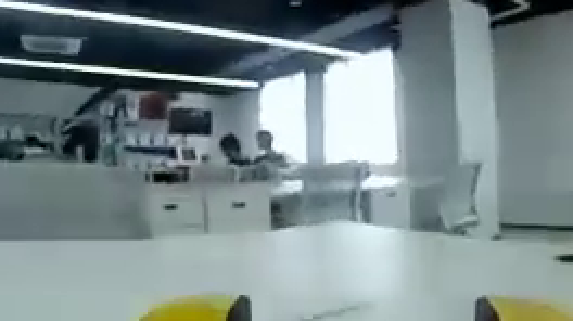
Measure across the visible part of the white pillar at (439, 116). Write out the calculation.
Physical size ~ 96.7 cm
Endpoints: (400, 119), (496, 114)
Size in the image = sqrt((496 - 400)**2 + (119 - 114)**2) = 96 px
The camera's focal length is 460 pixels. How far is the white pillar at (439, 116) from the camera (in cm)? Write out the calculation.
Depth = focal length * physical size / size in the image = 460 * 96.7 / 96 = 463.4 cm
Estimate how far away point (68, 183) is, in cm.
95.5
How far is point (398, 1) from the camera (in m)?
4.705
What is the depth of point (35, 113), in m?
4.402
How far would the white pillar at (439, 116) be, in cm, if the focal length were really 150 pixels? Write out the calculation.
Depth = focal length * physical size / size in the image = 150 * 96.7 / 96 = 151.1 cm
